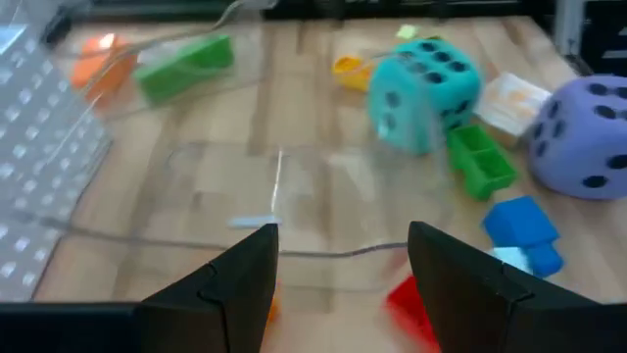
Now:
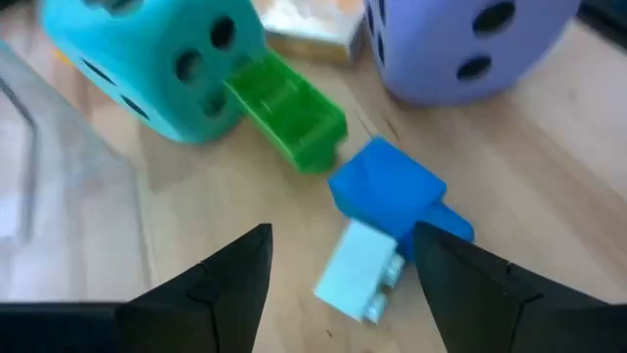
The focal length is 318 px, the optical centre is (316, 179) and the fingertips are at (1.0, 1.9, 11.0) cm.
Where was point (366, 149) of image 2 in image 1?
[521, 199]
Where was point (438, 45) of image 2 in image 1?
[581, 162]
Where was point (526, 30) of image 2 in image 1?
out of view
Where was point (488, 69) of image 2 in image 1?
[602, 186]
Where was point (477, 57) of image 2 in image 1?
[599, 177]
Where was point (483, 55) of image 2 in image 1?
[603, 177]
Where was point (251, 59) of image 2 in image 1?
[462, 123]
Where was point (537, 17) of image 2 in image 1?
out of view
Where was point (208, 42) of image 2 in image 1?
[454, 109]
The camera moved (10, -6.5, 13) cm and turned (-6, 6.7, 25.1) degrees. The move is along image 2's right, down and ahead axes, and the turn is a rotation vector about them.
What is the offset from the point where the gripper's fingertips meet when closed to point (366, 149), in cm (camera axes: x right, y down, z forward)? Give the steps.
Same point in image 1: (521, 199)
Lens distortion: small
Corrected for the turn = (521, 199) rotated by (6, -6.7, -25.1) degrees = (458, 90)
Parallax in x = 458 − 366 = 92 px
Pixels from centre = 458 − 316 = 142 px
Depth = (focal length × move right − pixels from centre × move ahead) ÷ parallax = (318 × 10 − 142 × 13) ÷ 92 = (3180 − 1846) ÷ 92 = 1334 ÷ 92 = 14.5 cm
Right of the camera = (x − centre x) × depth ÷ focal length = (366 − 316) × 14.5 ÷ 318 = 2.3 cm
Down from the camera = (y − centre y) × depth ÷ focal length = (149 − 179) × 14.5 ÷ 318 = -1.4 cm
From the fingertips = (right, down, depth) − fingertips = (2.3, -1.4, 14.5) − (1.0, 1.9, 11.0) = (1.3, -3.3, 3.5) cm
Between the fingers? no
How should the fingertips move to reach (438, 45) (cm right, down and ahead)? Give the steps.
Same point in image 1: (581, 162)
Lens distortion: too large to triangulate
Estimated depth ≈ 13.9 cm
Right of the camera = (x − centre x) × depth ÷ focal length = (438 − 316) × 13.9 ÷ 318 = 5.3 cm
Down from the camera = (y − centre y) × depth ÷ focal length = (45 − 179) × 13.9 ÷ 318 = -5.9 cm
From the fingertips = (right, down, depth) − fingertips = (5.3, -5.9, 13.9) − (1.0, 1.9, 11.0) = (4.3, -7.8, 2.9) cm
Between the fingers? no
